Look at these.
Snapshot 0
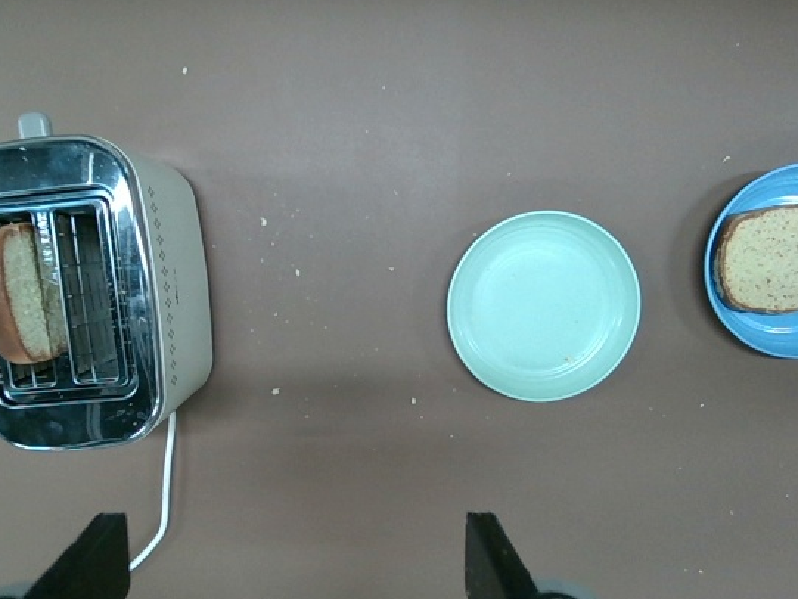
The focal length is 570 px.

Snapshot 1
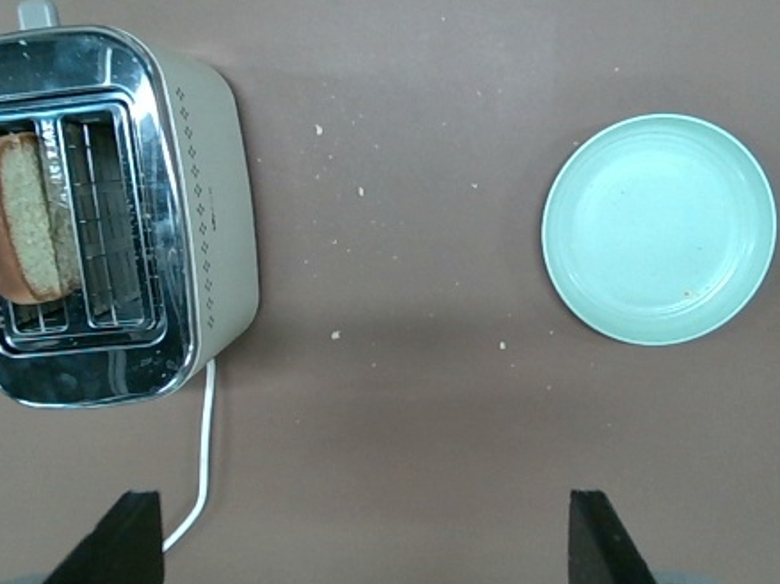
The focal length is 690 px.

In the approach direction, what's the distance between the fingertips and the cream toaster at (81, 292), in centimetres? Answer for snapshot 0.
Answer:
About 31.3 centimeters, forward only.
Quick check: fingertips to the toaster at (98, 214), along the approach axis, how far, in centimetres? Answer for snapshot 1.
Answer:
Estimated 31.8 centimeters.
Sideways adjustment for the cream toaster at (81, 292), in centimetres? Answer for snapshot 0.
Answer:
Around 20.0 centimeters to the left.
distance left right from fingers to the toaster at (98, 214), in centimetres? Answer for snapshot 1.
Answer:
Close to 20.7 centimeters to the left.
